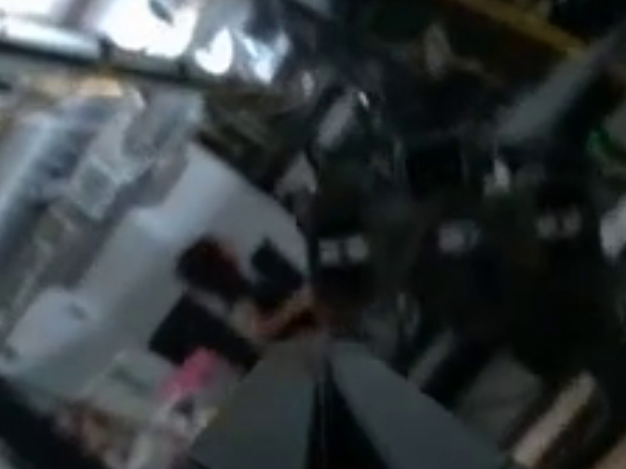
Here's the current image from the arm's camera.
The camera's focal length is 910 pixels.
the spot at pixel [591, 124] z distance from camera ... 1.22 m
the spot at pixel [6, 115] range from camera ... 3.72 m
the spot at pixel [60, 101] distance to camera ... 3.97 m
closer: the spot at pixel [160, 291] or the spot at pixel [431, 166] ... the spot at pixel [431, 166]
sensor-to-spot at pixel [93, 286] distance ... 4.24 m
